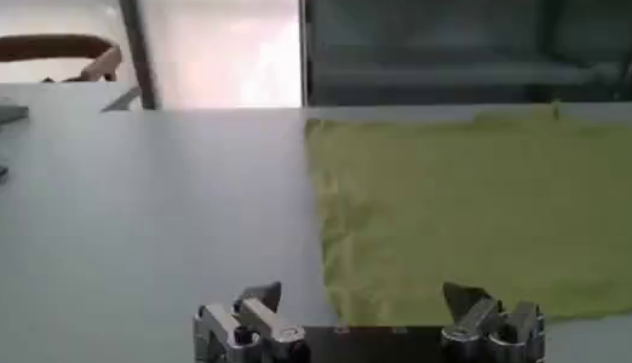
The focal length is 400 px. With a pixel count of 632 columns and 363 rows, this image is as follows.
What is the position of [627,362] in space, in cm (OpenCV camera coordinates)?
(19.5, 11.3, 23.3)

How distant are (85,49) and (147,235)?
1.583 meters

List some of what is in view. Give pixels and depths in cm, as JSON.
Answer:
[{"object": "shirt", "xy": [507, 208], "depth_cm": 39.3}]

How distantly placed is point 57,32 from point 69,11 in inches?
4.19

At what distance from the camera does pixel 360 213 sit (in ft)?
1.270

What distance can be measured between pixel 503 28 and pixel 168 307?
1623mm

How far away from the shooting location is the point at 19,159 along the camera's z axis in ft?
1.710

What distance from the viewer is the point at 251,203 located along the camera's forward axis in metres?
0.412

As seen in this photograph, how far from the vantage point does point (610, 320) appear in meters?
0.263

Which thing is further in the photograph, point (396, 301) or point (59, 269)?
point (59, 269)

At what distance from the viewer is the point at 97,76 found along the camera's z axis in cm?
136.0

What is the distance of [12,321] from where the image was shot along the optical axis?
28.1 cm

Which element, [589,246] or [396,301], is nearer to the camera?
[396,301]

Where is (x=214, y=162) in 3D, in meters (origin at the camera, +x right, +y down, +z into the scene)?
(-0.124, -0.023, 0.502)

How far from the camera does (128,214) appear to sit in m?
0.398

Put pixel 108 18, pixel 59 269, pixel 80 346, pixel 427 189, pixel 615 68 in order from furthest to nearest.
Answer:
1. pixel 108 18
2. pixel 615 68
3. pixel 427 189
4. pixel 59 269
5. pixel 80 346

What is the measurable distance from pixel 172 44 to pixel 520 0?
1388mm

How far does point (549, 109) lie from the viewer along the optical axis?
26.42 inches
